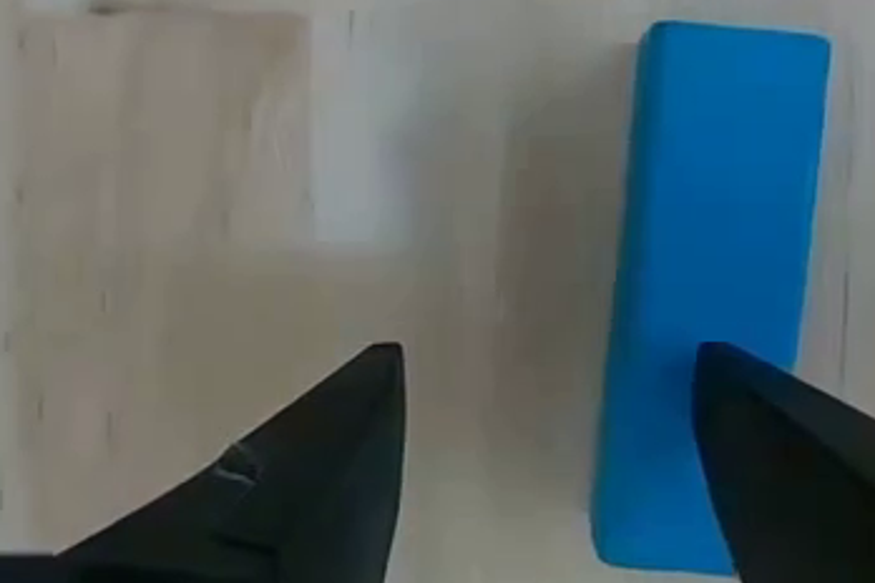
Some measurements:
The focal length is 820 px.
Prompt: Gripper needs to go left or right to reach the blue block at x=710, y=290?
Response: right

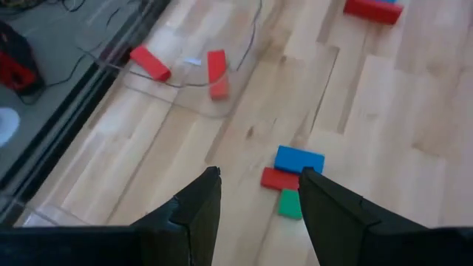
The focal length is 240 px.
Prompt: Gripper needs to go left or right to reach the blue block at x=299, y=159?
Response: right

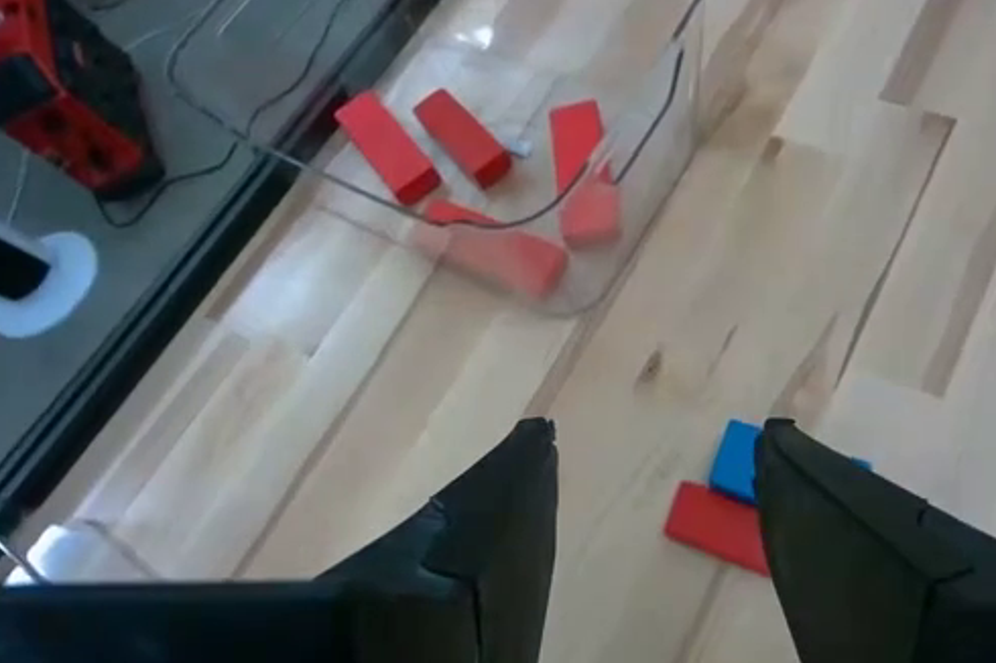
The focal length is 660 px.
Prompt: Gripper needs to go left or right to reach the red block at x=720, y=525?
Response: right

